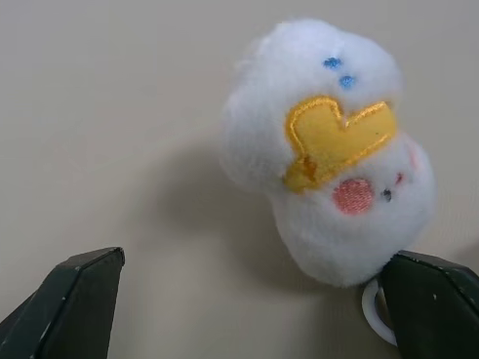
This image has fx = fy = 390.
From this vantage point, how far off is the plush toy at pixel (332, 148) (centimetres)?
8.4 cm

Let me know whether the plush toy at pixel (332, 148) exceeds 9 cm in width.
Nope

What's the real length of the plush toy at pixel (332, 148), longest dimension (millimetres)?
61 mm

